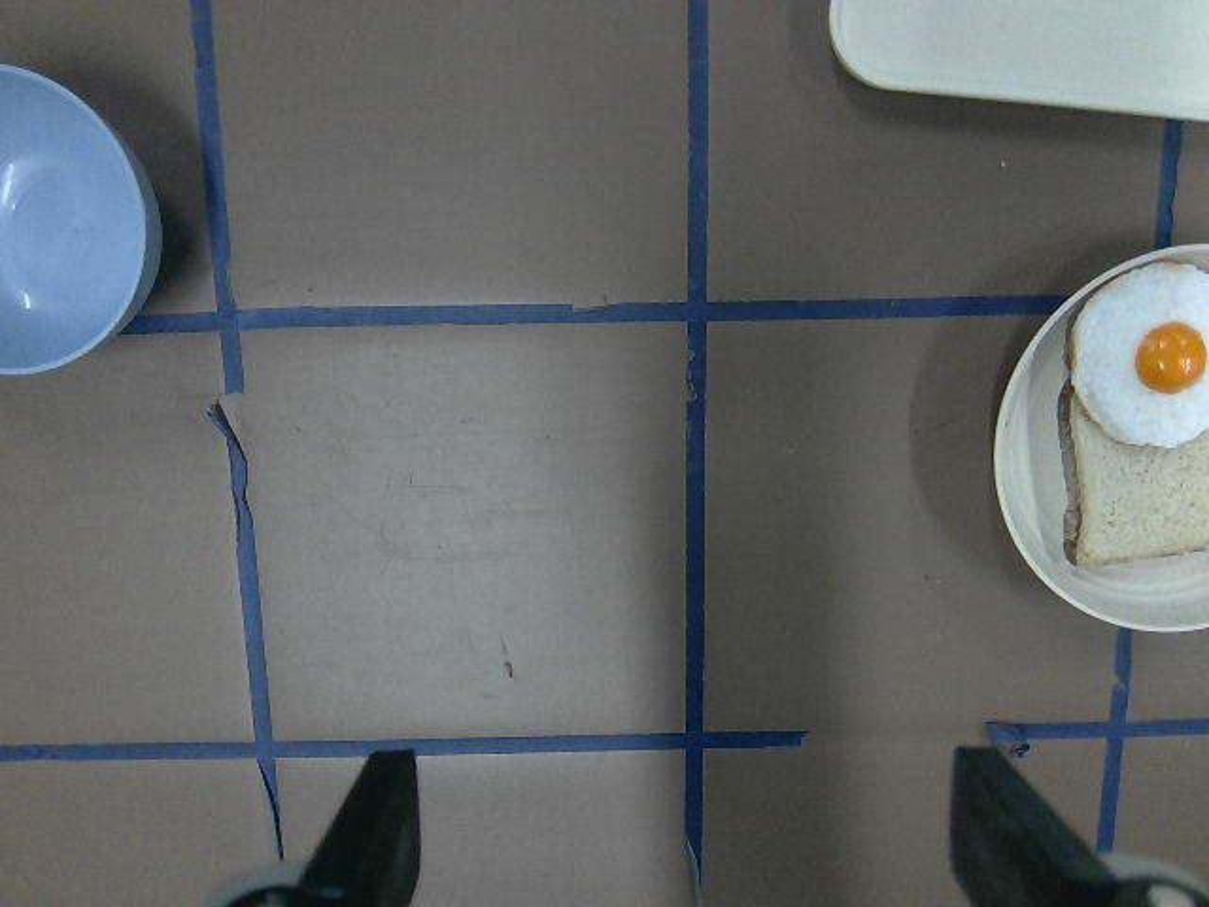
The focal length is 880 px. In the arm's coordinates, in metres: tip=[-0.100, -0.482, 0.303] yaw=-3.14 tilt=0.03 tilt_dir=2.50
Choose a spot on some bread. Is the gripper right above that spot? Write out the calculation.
Bread: at (1136, 499)
Going straight down, the gripper lands at: (624, 489)
Offset right in the image ≈ 0.264 m
Offset up in the image ≈ -0.007 m
Image right, in the arm's axes = (cos(yaw), sin(yaw)) = (cos(-3.14), sin(-3.14)) = (-1.000, -0.002)
Image up, in the arm's axes = (-sin(yaw), cos(yaw)) = (0.002, -1.000)
Move = offset right × image right + offset up × image up = 0.264 × (-1.000, -0.002) + (-0.007) × (0.002, -1.000) = (-0.264, 0.006) m
Goal = tip + move = (-0.100, -0.482) + (-0.264, 0.006) = (-0.364, -0.476) m
Distance to move = √((-0.264)² + 0.006²) = 0.264 m
Lined up (within 0.02 m)? 0.264 ≥ 0.02, so no
